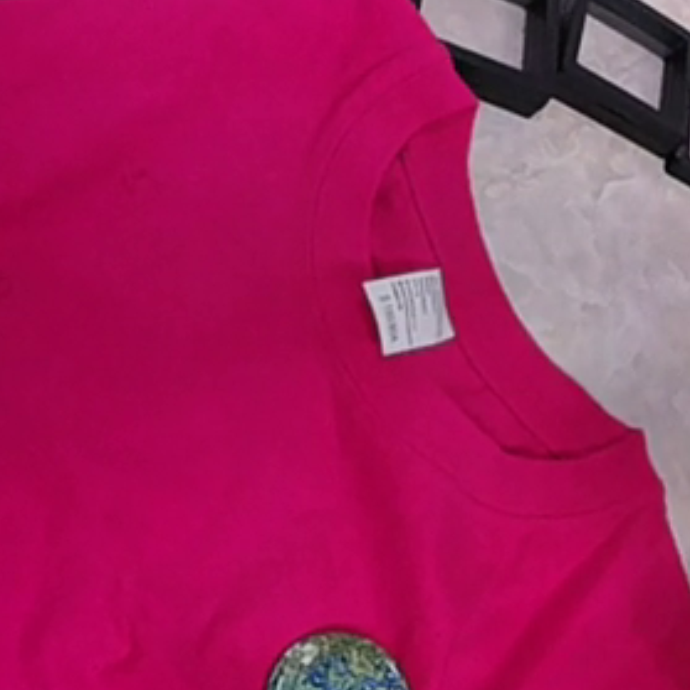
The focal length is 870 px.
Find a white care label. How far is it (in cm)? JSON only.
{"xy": [406, 302], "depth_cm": 27.9}
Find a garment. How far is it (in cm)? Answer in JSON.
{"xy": [55, 434], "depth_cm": 23.4}
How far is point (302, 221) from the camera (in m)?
0.287
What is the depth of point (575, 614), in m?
0.291
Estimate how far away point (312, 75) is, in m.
0.300
